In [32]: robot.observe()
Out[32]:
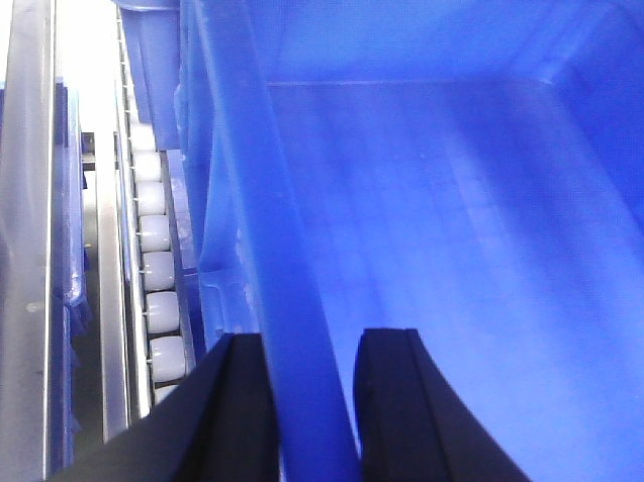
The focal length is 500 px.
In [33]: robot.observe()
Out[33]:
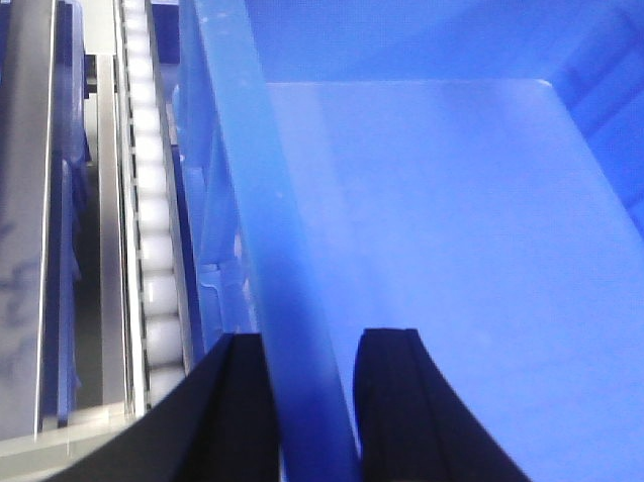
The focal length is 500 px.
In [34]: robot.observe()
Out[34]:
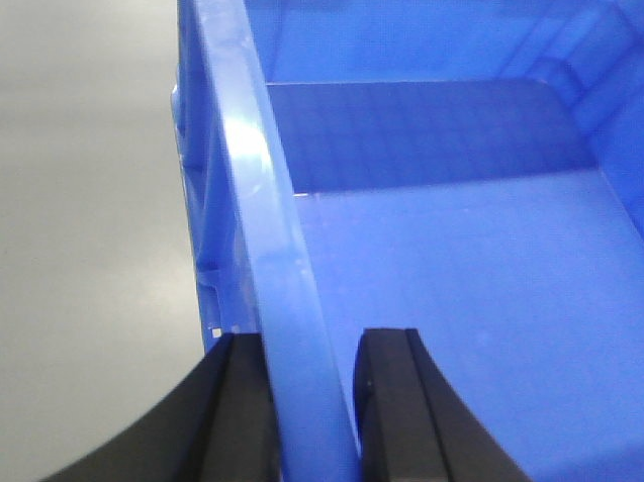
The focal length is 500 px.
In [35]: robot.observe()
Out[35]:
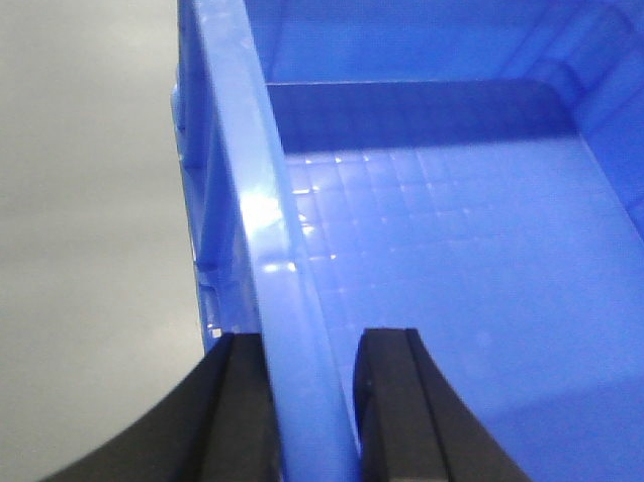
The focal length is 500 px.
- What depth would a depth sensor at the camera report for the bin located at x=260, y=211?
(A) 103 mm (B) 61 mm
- (A)
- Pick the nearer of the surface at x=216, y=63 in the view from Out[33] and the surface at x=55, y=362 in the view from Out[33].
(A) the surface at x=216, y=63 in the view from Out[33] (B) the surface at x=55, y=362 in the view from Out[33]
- (A)
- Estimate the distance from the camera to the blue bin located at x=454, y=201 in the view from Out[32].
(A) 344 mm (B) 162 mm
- (A)
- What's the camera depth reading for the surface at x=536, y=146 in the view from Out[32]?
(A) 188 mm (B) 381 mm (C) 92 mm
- (B)
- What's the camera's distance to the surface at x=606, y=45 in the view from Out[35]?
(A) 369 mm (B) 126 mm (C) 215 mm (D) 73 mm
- (A)
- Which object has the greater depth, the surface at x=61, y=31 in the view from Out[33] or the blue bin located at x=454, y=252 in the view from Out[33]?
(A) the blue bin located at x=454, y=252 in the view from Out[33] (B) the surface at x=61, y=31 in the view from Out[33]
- (B)
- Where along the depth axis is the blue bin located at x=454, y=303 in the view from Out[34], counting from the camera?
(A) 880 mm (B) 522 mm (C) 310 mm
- (C)
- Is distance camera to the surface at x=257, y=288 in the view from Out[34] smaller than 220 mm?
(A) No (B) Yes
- (B)
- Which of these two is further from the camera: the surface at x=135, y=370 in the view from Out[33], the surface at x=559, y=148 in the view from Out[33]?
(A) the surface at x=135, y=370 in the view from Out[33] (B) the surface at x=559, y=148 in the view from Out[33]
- (B)
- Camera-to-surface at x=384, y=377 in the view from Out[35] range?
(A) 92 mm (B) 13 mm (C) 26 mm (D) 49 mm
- (A)
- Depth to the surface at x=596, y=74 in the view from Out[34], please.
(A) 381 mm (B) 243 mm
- (A)
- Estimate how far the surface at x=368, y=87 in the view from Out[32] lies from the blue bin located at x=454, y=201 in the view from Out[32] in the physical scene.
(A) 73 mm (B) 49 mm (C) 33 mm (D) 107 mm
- (D)
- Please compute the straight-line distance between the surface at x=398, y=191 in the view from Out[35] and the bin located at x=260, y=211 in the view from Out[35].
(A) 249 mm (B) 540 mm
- (A)
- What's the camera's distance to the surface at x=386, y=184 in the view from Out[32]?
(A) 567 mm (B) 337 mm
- (B)
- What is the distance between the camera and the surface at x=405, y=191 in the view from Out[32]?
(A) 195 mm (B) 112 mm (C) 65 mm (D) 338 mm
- (D)
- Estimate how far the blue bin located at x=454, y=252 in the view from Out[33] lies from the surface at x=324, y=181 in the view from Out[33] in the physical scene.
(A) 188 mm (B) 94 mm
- (B)
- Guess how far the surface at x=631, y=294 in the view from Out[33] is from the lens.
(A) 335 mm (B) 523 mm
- (A)
